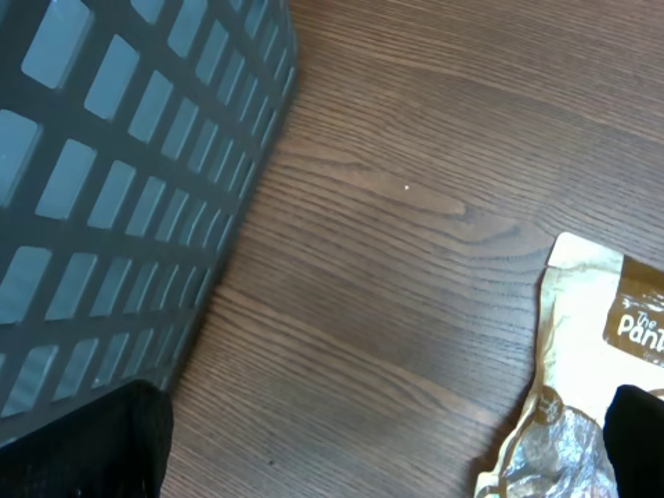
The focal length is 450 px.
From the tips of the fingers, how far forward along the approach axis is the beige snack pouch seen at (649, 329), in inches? 6.1
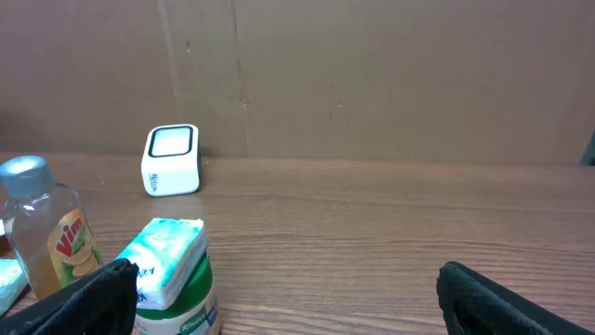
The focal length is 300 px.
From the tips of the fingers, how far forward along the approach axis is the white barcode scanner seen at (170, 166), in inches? 14.7
